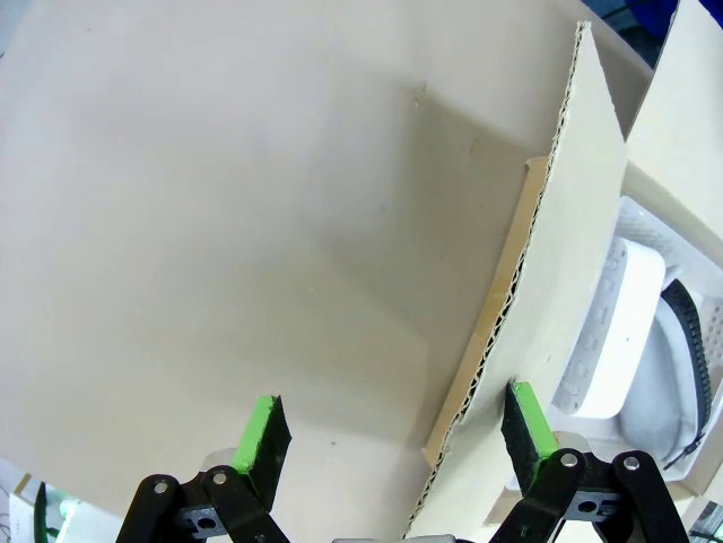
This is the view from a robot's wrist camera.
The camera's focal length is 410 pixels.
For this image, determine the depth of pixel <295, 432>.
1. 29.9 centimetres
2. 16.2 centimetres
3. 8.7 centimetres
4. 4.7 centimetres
1
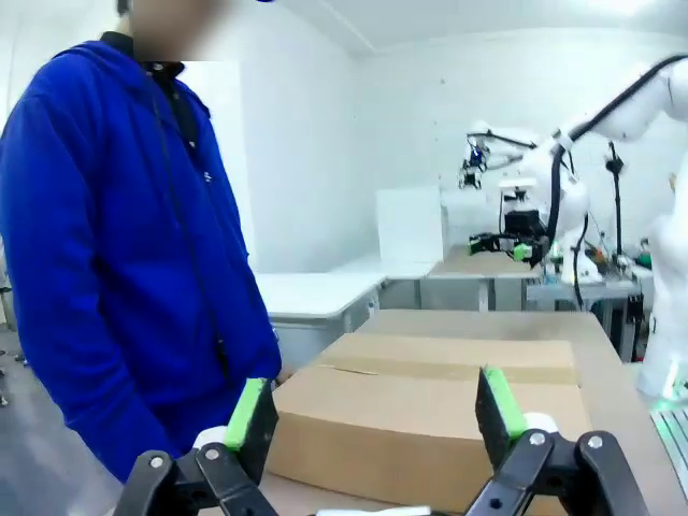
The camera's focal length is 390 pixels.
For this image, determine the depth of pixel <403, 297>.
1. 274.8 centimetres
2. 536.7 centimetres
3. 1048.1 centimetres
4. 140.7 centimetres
1
